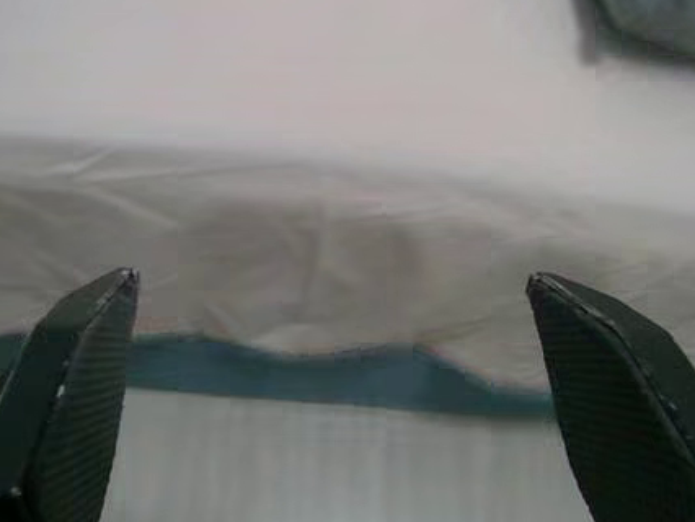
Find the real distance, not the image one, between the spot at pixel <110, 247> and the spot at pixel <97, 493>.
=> Around 40.0 cm
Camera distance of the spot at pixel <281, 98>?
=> Around 44.2 cm
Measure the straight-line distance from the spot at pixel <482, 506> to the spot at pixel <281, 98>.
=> Around 49.5 cm
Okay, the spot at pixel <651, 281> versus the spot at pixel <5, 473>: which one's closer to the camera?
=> The spot at pixel <5, 473>
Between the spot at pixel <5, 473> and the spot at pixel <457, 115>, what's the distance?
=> Around 41.4 cm
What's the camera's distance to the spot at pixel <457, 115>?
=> Around 44.8 cm
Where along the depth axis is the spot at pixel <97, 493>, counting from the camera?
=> Around 8.4 cm
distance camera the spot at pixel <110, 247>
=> Around 45.8 cm
